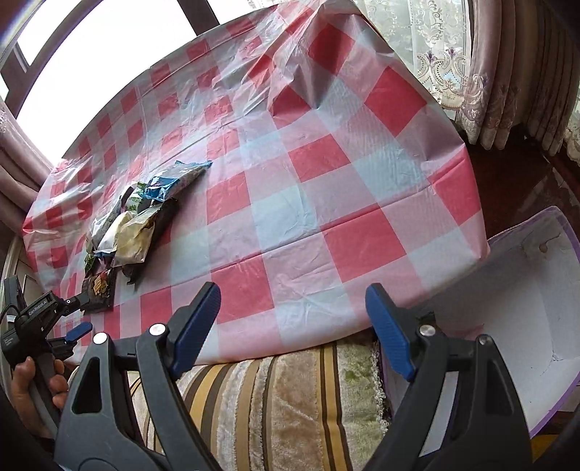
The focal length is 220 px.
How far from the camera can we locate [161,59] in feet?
1.234

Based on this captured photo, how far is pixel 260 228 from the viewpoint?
21.3 cm

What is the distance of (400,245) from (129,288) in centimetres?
31.9

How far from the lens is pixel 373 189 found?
198 mm

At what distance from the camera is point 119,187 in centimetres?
38.5

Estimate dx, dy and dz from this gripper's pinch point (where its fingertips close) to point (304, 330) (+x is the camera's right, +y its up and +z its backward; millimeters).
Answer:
(7, -42, -24)

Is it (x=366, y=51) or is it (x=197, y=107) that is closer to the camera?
(x=366, y=51)

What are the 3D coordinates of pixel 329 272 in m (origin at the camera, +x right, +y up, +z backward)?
(0.028, -0.037, -0.173)

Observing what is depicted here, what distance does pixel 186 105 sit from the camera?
38.6 cm

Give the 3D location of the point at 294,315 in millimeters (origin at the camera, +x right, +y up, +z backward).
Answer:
(0, -70, -162)

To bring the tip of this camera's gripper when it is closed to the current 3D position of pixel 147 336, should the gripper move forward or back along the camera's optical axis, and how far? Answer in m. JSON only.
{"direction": "back", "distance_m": 0.067}

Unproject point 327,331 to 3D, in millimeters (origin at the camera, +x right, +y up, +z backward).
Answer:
(25, -78, -149)

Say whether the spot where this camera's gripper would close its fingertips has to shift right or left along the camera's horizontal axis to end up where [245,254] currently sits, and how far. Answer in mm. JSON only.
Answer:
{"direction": "left", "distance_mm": 46}

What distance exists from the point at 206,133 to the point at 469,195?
385 mm

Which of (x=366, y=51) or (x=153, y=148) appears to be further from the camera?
(x=153, y=148)

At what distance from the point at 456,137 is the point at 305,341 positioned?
0.736 ft

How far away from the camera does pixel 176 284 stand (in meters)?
0.210

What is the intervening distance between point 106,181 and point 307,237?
0.567 m

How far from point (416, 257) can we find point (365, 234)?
4.7 cm

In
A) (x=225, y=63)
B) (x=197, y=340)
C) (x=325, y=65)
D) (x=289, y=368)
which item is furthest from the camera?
(x=225, y=63)

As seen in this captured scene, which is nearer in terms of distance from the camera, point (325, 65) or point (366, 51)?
point (366, 51)

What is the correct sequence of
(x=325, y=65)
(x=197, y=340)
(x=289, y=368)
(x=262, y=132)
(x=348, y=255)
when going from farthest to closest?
(x=262, y=132) > (x=325, y=65) > (x=348, y=255) > (x=289, y=368) > (x=197, y=340)

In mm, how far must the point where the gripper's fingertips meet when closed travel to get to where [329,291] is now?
46

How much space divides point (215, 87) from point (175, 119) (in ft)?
0.352

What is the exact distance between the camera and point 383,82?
0.183 metres

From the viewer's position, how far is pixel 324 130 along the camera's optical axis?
0.253 m

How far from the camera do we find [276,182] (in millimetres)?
237
